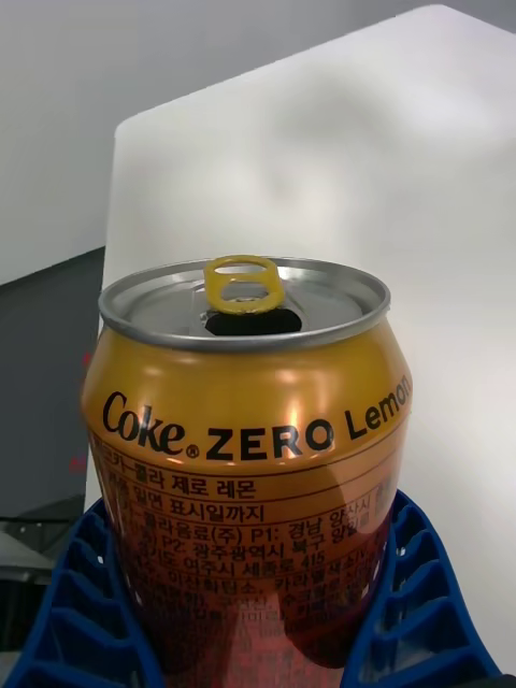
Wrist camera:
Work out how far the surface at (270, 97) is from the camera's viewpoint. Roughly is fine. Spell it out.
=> six hundred ninety-three millimetres
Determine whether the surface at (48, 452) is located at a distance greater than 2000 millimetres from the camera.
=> nope
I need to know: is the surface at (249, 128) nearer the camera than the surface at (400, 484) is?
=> nope
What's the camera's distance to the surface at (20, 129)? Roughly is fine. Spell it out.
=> one thousand four hundred seventy-eight millimetres
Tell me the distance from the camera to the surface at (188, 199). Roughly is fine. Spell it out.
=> five hundred forty-six millimetres
